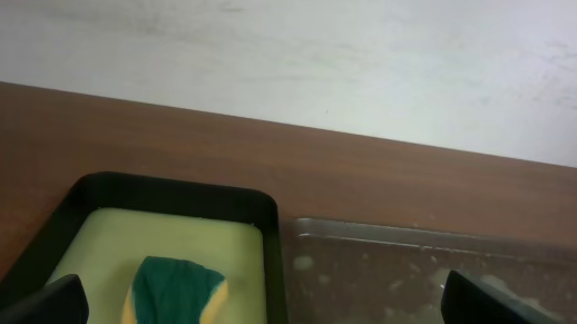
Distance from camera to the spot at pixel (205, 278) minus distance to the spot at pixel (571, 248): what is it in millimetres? -175
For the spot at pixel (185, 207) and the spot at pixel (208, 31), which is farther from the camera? spot at pixel (208, 31)
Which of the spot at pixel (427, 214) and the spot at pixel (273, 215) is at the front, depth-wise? spot at pixel (273, 215)
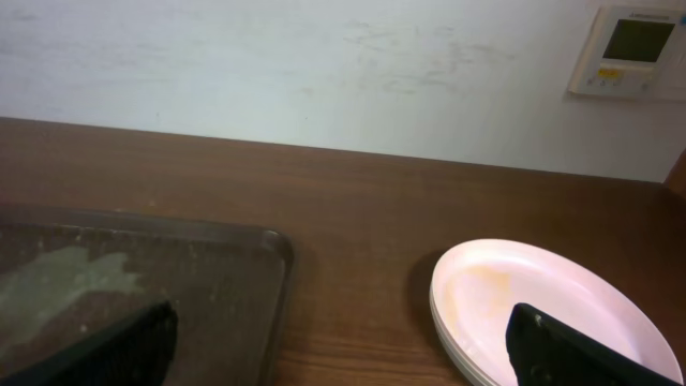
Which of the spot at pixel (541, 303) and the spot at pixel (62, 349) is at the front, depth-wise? spot at pixel (62, 349)
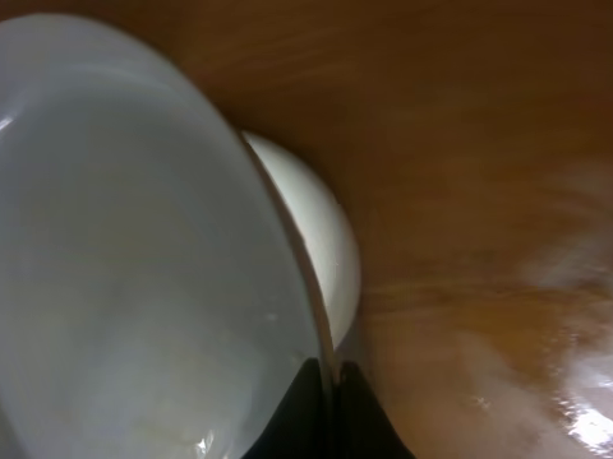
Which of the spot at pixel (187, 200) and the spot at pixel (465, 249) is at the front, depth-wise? spot at pixel (187, 200)
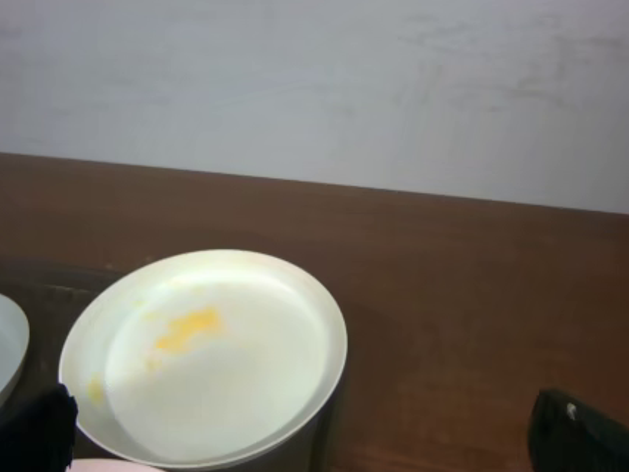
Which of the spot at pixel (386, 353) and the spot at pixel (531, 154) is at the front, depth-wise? spot at pixel (386, 353)
